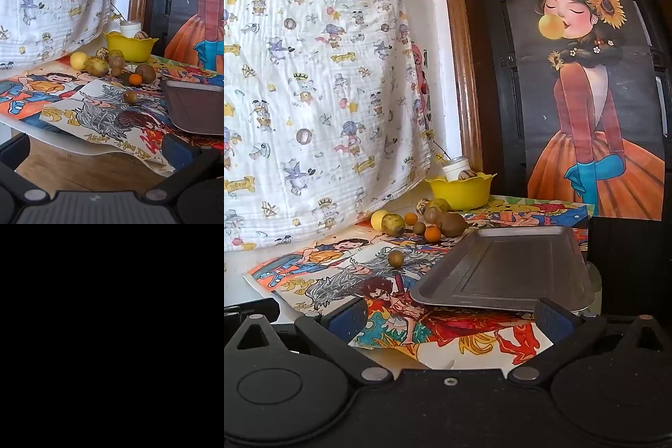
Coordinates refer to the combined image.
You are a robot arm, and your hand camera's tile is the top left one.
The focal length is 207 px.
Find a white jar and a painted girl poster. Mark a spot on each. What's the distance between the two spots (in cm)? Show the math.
White jar: at (130, 27), depth ~ 71.7 cm
Painted girl poster: at (222, 2), depth ~ 88.0 cm
Difference across the image ~ 58.7 cm
Depth difference = 88.0 - 71.7 = 16.3 cm
Total distance = sqrt(difference across the image**2 + depth difference**2) = sqrt(58.7**2 + 16.3**2) = 60.9 cm
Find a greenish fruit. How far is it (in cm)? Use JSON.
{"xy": [97, 66], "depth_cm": 51.5}
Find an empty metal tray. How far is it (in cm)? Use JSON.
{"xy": [205, 109], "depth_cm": 38.6}
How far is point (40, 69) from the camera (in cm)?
50.5
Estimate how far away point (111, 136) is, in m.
0.236
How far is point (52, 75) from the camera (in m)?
0.499
